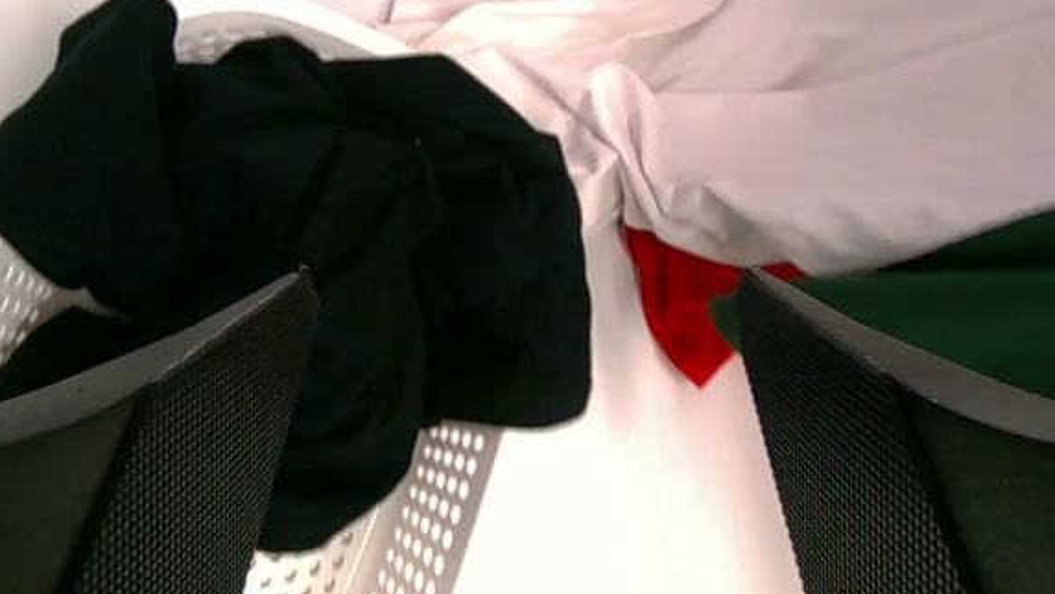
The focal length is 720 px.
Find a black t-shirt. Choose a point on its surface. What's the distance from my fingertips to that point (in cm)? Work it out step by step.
Where the fingertips would meet: at (520, 285), depth ≈ 14.9 cm
Black t-shirt: at (303, 213), depth ≈ 32.0 cm
Ahead = object depth - fingertip depth = 32.0 - 14.9 = 17.1 cm
Right of the fingertips ≈ -9.9 cm
Down from the fingertips ≈ -1.2 cm
Distance = √(ahead² + right² + down²) = √(17.1² + (-9.9)² + (-1.2)²) = 19.8 cm
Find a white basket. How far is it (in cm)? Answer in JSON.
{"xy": [395, 545], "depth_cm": 38.0}
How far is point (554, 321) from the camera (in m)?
0.363
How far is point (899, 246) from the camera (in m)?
0.351
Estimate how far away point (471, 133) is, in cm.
36.9
